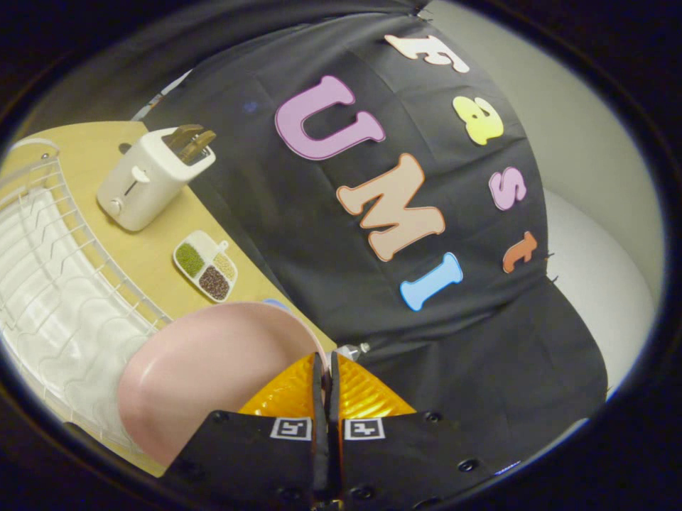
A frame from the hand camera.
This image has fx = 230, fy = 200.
**How far is the white toaster at column 151, row 178 from where the picture was taken? Roughly is fine. Answer in a sentence.**
The white toaster at column 151, row 178 is at a depth of 257 millimetres.

**How far away from the viewer does the small white divided dish at column 204, row 265 sit? Roughly is fine. Answer in a sentence.**
The small white divided dish at column 204, row 265 sits 476 millimetres from the camera.

**How long would a straight line from the white toaster at column 151, row 178 to the small white divided dish at column 204, row 265 be? Roughly is fine. Answer in a sentence.**
The 3D distance between the white toaster at column 151, row 178 and the small white divided dish at column 204, row 265 comes to 277 millimetres.

**From the viewpoint of this shot, is pixel column 469, row 245 under 1300 millimetres away? Return a boolean.**
true

**Range to pixel column 437, row 270? Roughly is fine. Use a full sentence.**
The distance from the camera to pixel column 437, row 270 comes out to 908 millimetres.

**distance from pixel column 245, row 235 to pixel column 497, row 222? Roughly is fine. Answer in a sentence.**
Pixel column 497, row 222 lies at a distance from pixel column 245, row 235 of about 1034 millimetres.

